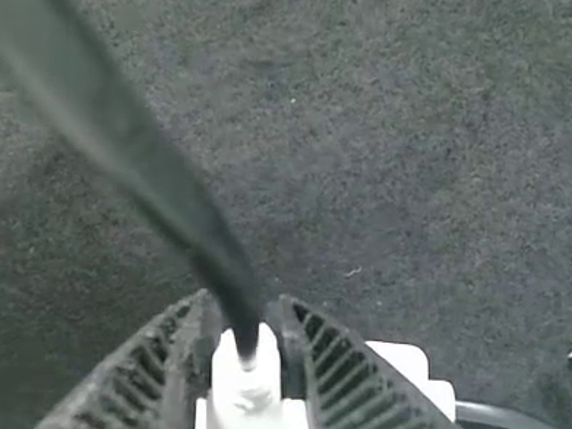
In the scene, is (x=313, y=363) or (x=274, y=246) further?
(x=274, y=246)

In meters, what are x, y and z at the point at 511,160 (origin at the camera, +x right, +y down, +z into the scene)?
(0.058, -0.014, 0.171)

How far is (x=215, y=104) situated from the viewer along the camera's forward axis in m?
0.167

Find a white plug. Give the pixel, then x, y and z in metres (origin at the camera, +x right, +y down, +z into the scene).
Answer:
(252, 396), at (-0.006, 0.032, 0.117)

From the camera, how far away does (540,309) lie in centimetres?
16.4

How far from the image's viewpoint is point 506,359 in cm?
16.1

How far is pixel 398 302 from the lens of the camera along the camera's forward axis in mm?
161

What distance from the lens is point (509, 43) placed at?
6.99 inches

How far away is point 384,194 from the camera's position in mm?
166

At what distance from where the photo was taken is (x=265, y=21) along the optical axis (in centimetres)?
17.2

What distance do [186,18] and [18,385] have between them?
0.097m

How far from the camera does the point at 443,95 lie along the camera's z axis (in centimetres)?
17.3

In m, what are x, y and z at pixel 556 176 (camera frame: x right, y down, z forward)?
(0.070, -0.010, 0.171)

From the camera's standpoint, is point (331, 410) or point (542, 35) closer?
point (331, 410)

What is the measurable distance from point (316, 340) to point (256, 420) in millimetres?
18

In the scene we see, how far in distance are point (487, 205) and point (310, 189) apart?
4.5cm

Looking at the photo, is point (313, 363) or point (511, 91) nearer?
point (313, 363)
